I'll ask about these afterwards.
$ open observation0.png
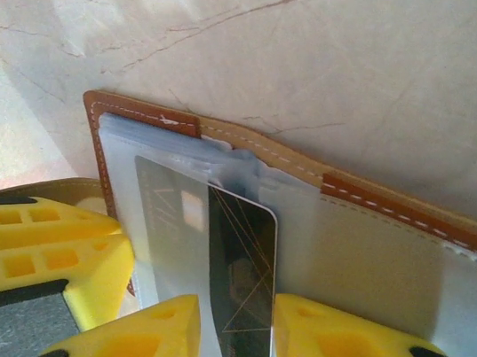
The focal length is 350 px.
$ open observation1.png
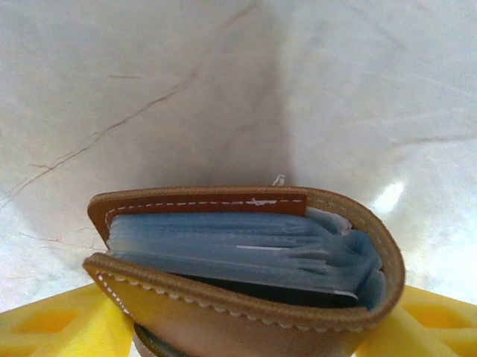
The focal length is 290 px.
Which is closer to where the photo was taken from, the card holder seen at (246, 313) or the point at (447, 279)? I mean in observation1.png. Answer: the card holder seen at (246, 313)
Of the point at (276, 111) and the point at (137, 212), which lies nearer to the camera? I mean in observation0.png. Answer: the point at (276, 111)
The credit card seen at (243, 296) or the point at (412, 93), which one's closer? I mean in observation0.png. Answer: the point at (412, 93)
